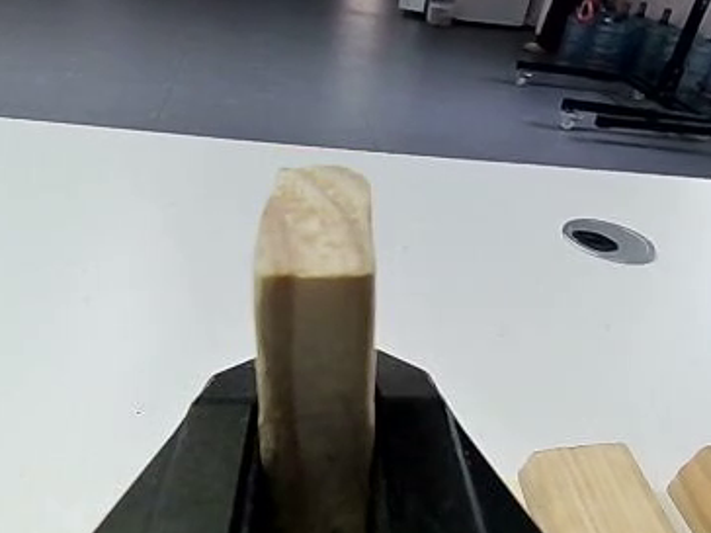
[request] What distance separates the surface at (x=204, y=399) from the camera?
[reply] 74 mm
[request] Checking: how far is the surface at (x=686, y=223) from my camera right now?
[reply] 443 mm
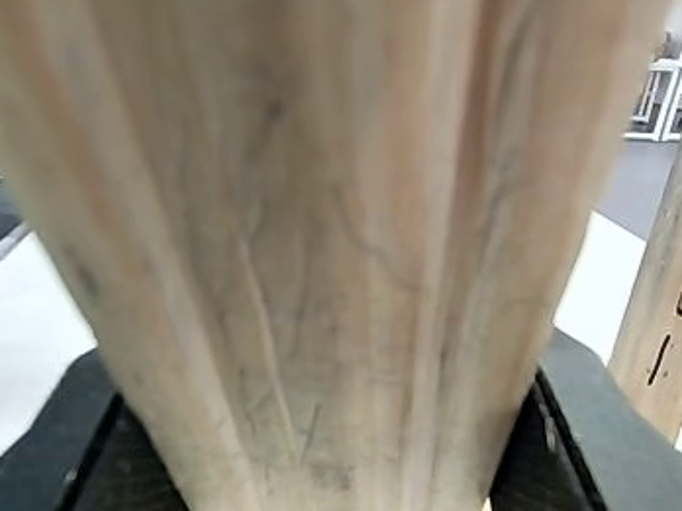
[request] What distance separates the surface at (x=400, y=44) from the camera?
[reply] 44 mm
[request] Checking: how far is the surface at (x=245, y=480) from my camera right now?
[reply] 68 mm
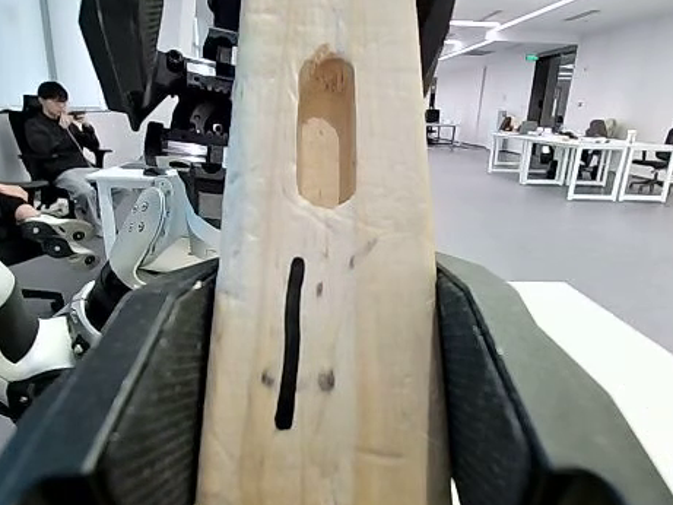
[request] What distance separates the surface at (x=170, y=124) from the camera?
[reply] 159 mm
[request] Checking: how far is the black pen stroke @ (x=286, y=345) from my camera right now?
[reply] 75 mm
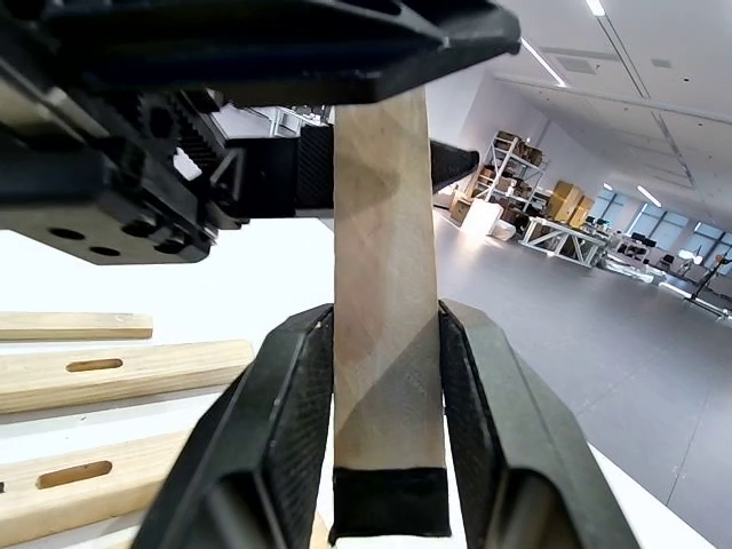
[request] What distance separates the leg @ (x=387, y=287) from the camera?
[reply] 97 mm
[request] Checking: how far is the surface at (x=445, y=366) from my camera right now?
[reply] 87 mm
